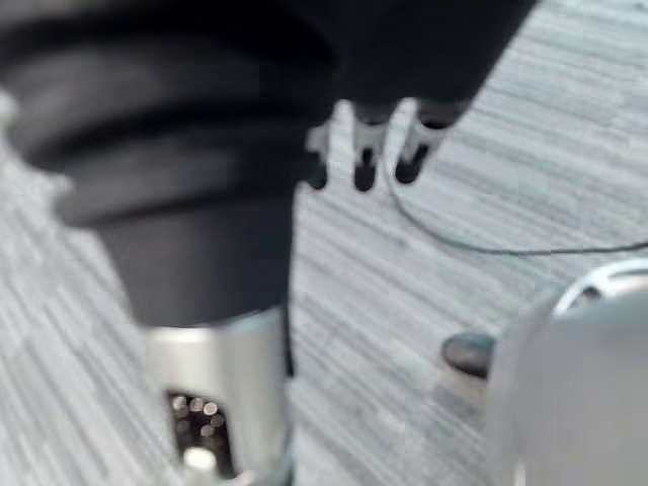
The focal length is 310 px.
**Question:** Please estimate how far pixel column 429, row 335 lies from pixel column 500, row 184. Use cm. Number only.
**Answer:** 33.9

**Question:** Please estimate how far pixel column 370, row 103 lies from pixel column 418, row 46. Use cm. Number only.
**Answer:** 2.1

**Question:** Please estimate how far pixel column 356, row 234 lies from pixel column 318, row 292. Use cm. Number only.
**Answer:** 15.2

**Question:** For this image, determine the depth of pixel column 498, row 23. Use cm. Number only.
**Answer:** 5.9

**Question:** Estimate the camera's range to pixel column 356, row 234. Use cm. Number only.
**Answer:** 67.3

